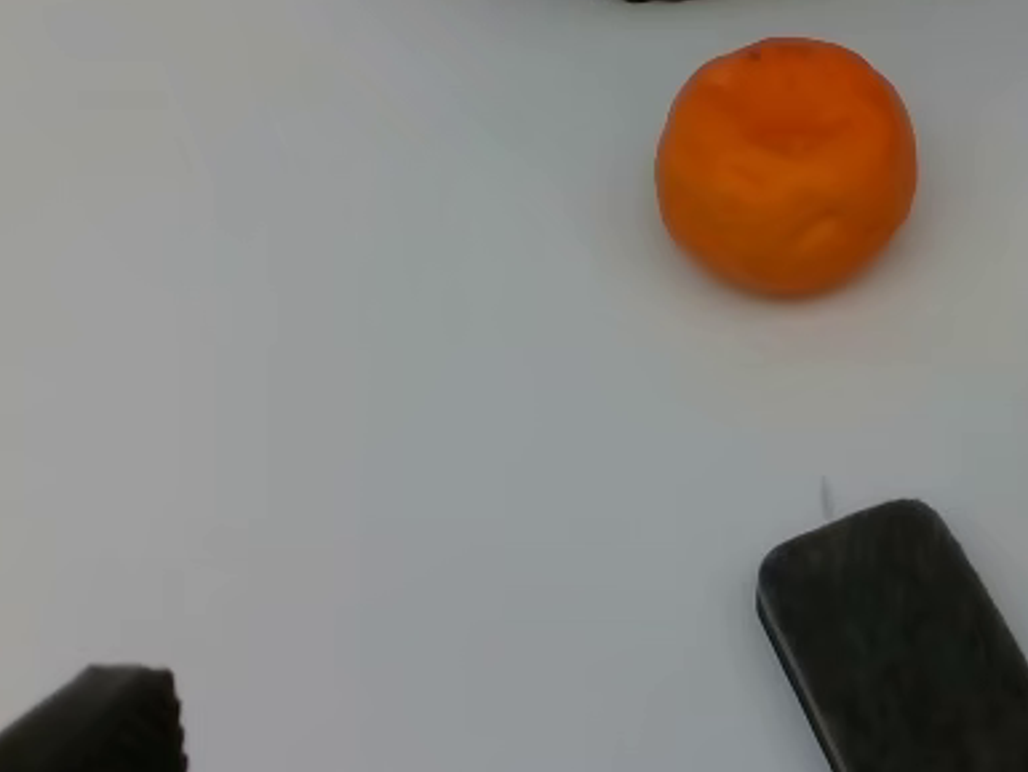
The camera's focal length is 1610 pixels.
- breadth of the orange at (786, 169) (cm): 8
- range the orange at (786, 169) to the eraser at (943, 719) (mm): 155
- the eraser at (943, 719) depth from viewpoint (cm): 40
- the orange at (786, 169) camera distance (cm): 45
